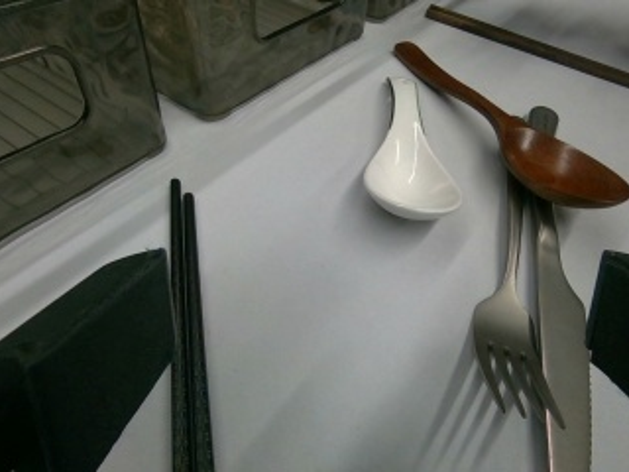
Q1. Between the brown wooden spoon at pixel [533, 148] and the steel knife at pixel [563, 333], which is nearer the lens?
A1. steel knife

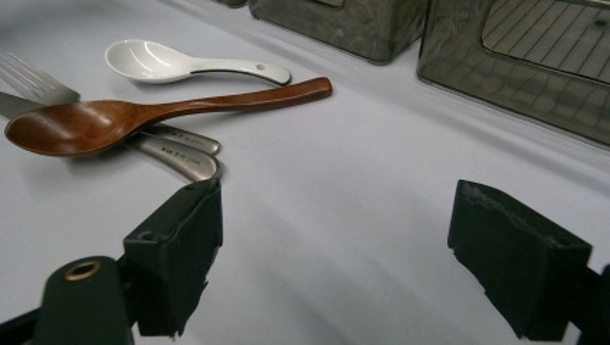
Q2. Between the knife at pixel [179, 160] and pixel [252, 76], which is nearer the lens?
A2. knife at pixel [179, 160]

